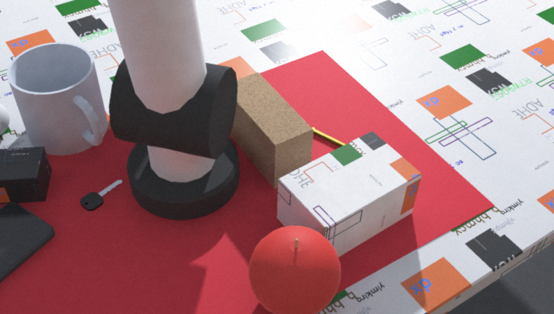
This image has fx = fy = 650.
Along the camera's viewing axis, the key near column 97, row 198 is 697mm out.
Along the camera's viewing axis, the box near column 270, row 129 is 683mm out.
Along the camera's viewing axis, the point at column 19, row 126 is 779mm out.
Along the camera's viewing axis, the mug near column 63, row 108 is 699mm out.
